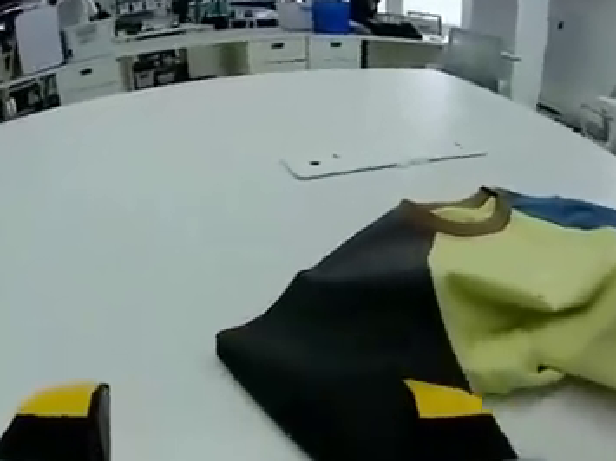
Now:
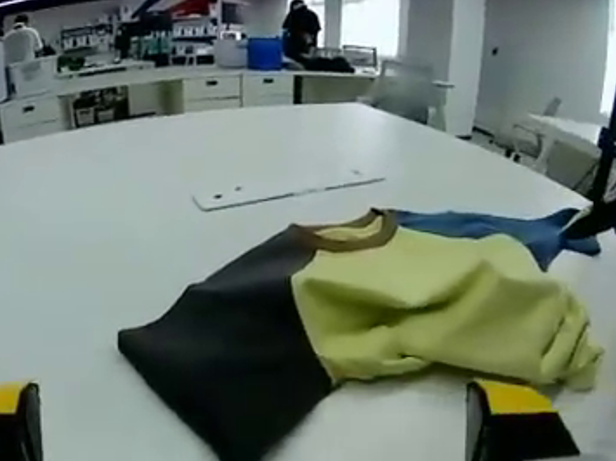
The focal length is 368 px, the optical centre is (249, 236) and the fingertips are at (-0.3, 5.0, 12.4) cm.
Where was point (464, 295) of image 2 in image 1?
[600, 298]
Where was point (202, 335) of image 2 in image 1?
[317, 336]
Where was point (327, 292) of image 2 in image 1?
[466, 287]
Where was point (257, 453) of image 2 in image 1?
out of view
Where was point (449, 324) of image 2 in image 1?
[589, 332]
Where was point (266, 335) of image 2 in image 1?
[399, 340]
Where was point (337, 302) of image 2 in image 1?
[475, 300]
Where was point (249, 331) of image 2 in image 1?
[373, 332]
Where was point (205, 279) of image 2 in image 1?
[316, 265]
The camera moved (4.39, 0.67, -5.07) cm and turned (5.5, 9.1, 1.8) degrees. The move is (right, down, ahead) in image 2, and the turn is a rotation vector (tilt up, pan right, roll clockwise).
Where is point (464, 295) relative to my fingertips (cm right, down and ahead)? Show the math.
Same point in image 1: (600, 298)
Lens distortion: too large to triangulate
Estimated depth ≈ 22.6 cm
Right of the camera ≈ 15.2 cm
Down from the camera ≈ 4.2 cm
Offset = (right, down, depth) - fingertips = (15.2, 4.2, 22.6) - (-0.3, 5.0, 12.4) = (15.5, -0.8, 10.2) cm
Between the fingers? no
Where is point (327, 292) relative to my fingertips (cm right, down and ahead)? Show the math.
Same point in image 1: (466, 287)
Lens distortion: too large to triangulate
Estimated depth ≈ 24.8 cm
Right of the camera = (x - centre x) * depth / focal length = (327 - 249) * 24.8 / 368 = 5.3 cm
Down from the camera = (y - centre y) * depth / focal length = (292 - 236) * 24.8 / 368 = 3.8 cm
Offset = (right, down, depth) - fingertips = (5.3, 3.8, 24.8) - (-0.3, 5.0, 12.4) = (5.6, -1.2, 12.4) cm
Between the fingers? no
